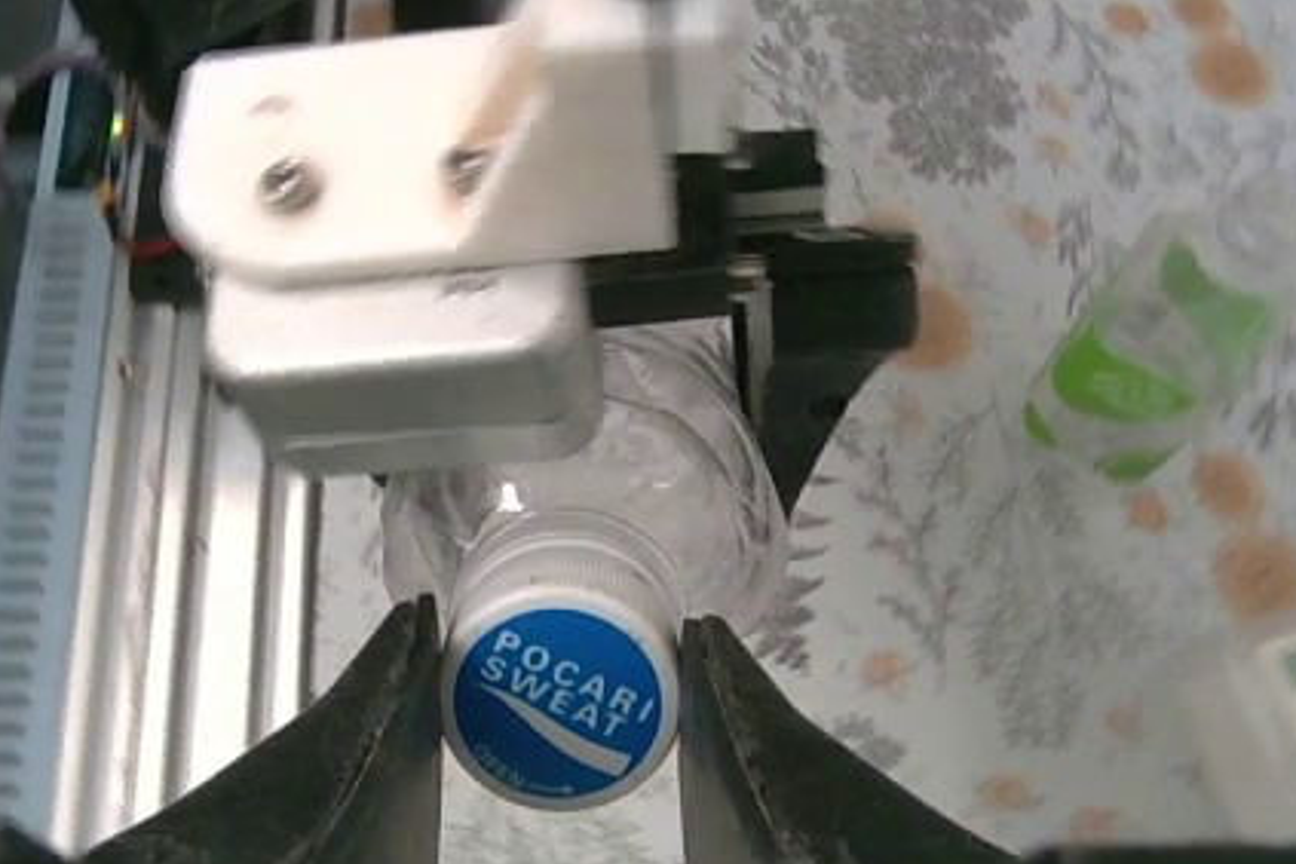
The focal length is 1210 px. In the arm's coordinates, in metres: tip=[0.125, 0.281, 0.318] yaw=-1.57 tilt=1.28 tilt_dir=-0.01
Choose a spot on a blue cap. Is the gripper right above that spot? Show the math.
Blue cap: pixel (559, 684)
Going straight down, the gripper lands at: (570, 637)
Error right in the picture ≈ -0.003 m
Error up in the picture ≈ -0.014 m
Picture right, in the arm's axes = (cos(yaw), sin(yaw)) = (cos(-1.57), sin(-1.57)) = (0.001, -1.000)
Picture up, in the arm's axes = (-sin(yaw), cos(yaw)) = (1.000, 0.001)
Move = error right · picture right + error up · picture up = -0.003 · (0.001, -1.000) + (-0.014) · (1.000, 0.001) = (-0.014, 0.003) m
New position = tip + move = (0.125, 0.281) + (-0.014, 0.003) = (0.111, 0.284) m
Distance to move = √((-0.014)² + 0.003²) = 0.014 m
Lined up (within 0.02 m)? 0.014 < 0.02, so yes
